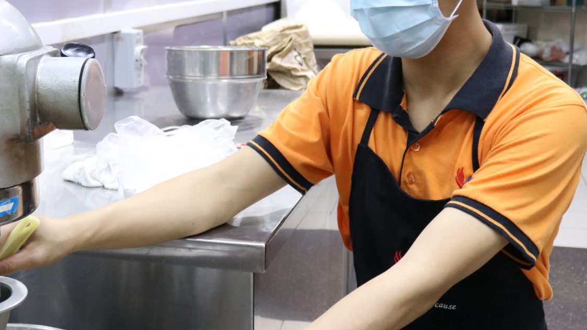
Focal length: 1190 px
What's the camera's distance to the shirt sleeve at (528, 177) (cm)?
172 cm
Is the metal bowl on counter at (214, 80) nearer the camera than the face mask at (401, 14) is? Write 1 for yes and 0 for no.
0
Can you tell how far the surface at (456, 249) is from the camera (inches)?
67 in
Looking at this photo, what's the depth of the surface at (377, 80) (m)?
1.95 m
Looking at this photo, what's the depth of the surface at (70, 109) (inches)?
56 in
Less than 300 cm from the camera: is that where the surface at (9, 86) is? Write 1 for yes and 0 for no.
1
